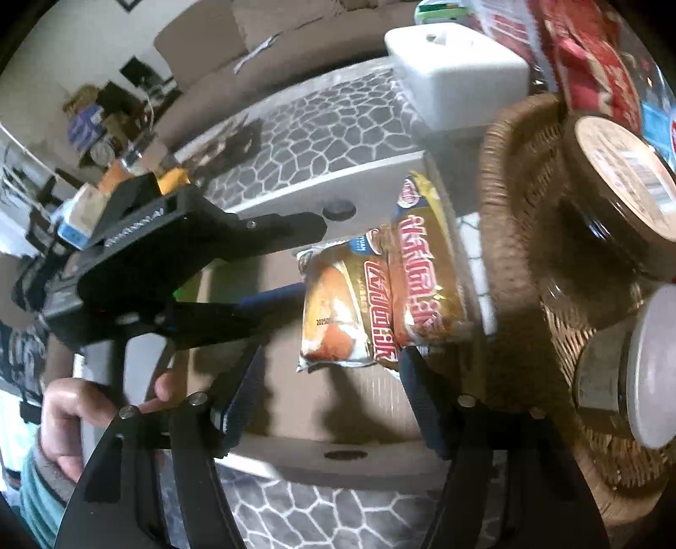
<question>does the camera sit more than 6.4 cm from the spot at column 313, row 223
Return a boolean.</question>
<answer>True</answer>
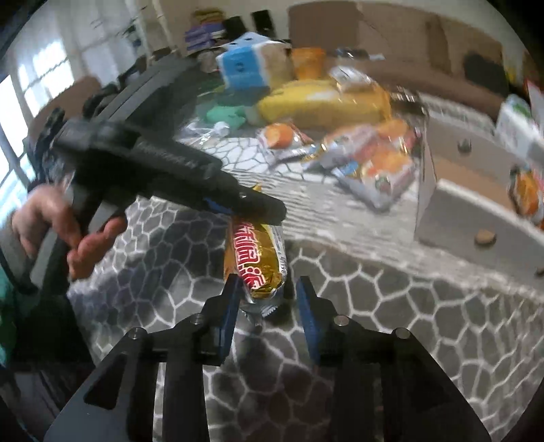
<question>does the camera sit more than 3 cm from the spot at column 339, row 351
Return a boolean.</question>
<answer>True</answer>
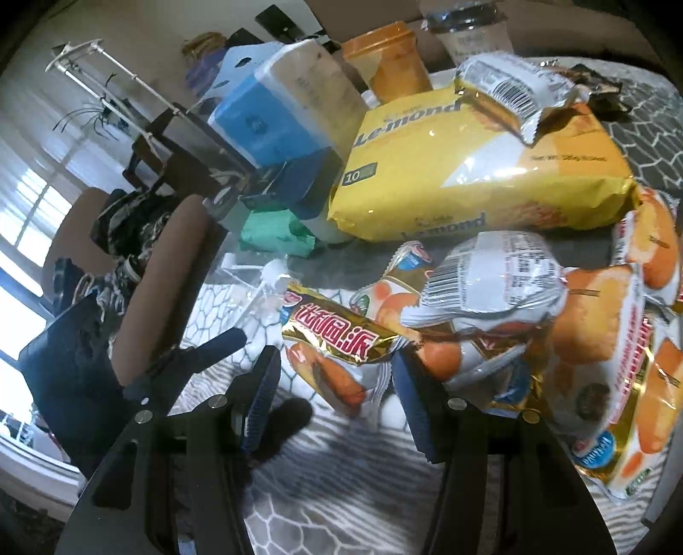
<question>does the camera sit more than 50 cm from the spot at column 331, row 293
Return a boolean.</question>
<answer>False</answer>
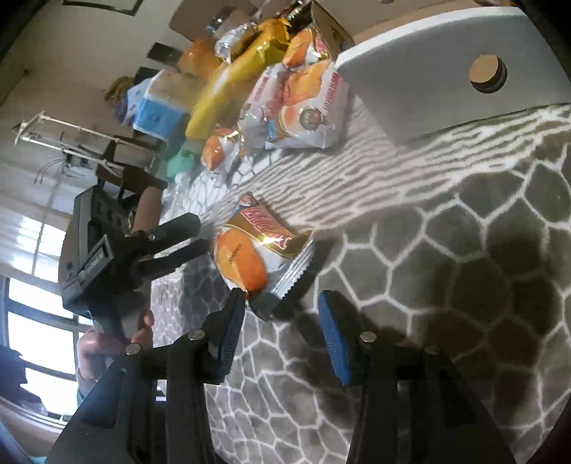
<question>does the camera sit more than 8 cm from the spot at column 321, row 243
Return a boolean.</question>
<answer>True</answer>
